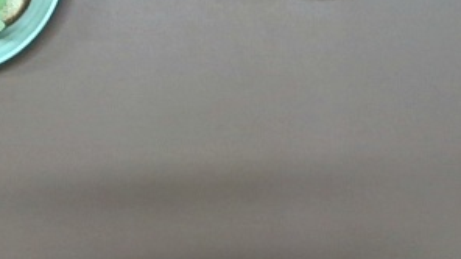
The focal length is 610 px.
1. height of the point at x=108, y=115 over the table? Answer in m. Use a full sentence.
Relative to the table, the height of the point at x=108, y=115 is 0.000 meters.
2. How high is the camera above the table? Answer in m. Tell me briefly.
The lens's height over the table is 0.514 meters.
